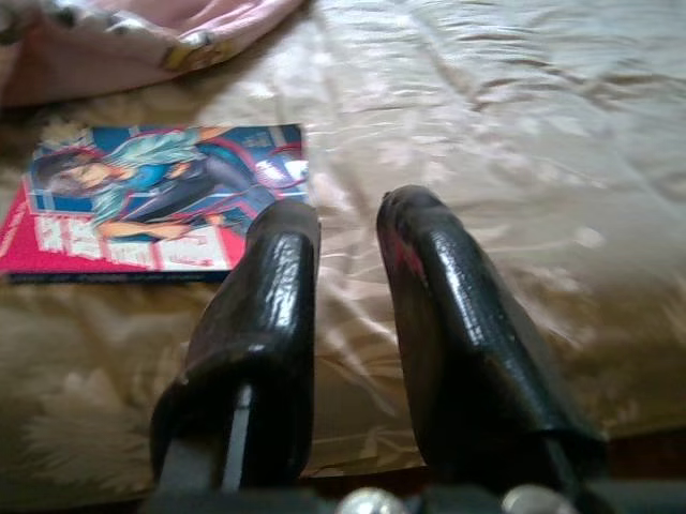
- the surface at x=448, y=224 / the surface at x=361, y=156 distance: 312 mm
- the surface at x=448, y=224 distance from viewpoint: 81 mm
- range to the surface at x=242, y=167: 344 mm
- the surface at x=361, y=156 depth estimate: 383 mm
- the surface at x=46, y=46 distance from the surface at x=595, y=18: 659 mm
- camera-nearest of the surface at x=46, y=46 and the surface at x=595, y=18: the surface at x=46, y=46
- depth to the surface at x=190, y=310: 282 mm
